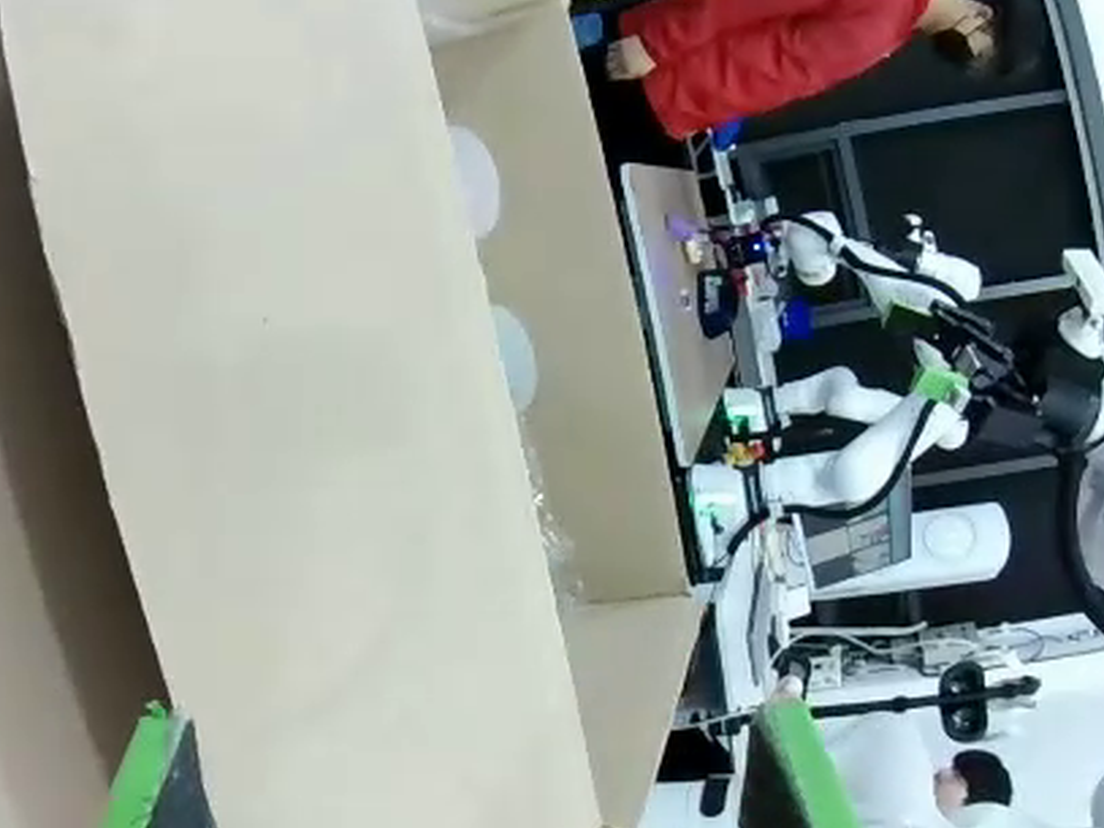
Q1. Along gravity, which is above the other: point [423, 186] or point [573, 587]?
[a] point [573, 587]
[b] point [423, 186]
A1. [b] point [423, 186]

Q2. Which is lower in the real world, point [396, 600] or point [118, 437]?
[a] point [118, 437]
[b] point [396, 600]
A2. [a] point [118, 437]

